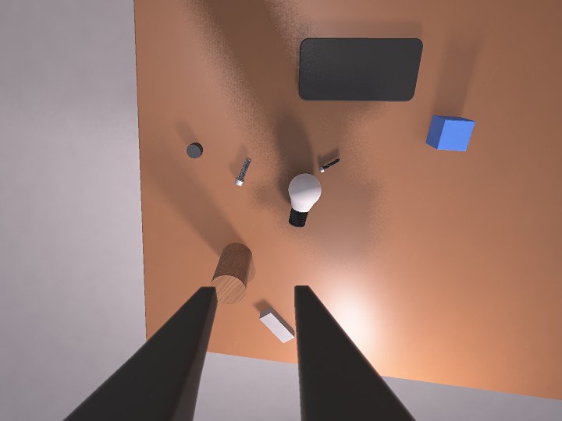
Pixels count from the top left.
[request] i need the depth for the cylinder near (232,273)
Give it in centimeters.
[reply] Approximately 42.5 centimeters.
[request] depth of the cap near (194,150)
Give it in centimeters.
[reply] Somewhere near 41.7 centimeters.
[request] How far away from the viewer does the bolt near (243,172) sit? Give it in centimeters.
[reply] The depth is 43.4 centimeters.
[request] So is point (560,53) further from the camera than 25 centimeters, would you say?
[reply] Yes
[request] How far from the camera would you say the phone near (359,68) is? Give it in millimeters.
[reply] Depth: 374 millimeters.
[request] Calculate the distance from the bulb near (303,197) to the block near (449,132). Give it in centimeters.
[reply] Looks like 20.0 centimeters.
